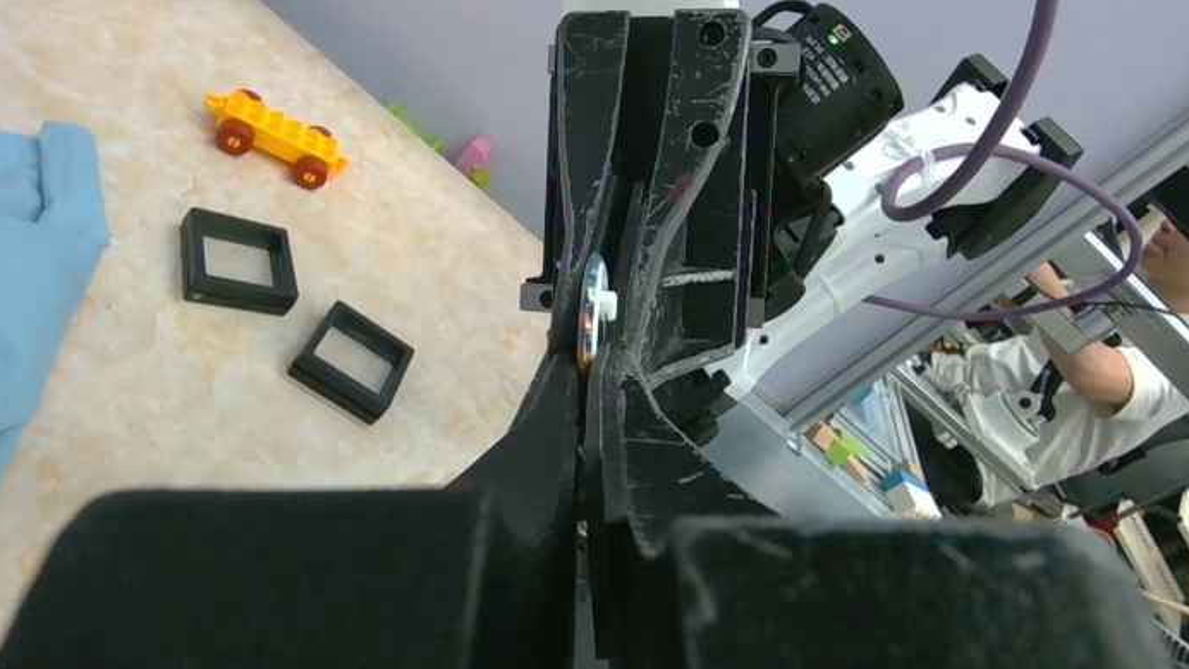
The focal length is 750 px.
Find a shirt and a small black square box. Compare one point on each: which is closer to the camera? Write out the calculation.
Shirt: pixel (1085, 439), depth ≈ 132.0 cm
Small black square box: pixel (208, 224), depth ≈ 52.1 cm
Compare the depths: 52.1 < 132.0
Closer to the camera: small black square box
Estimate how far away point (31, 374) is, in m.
0.37
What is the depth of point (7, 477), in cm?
35.3
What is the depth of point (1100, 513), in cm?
319.3
